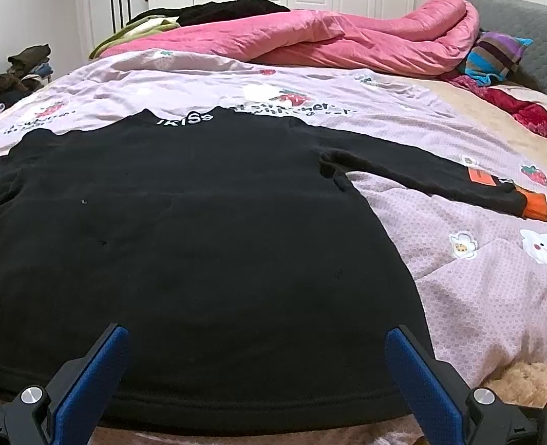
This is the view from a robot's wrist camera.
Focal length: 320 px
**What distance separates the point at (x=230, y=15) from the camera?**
Around 102.0 centimeters.

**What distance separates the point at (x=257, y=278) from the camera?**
Around 21.2 centimeters.

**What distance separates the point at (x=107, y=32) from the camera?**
Around 261.7 centimeters.

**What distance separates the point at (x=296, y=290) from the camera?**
Around 20.5 centimeters.

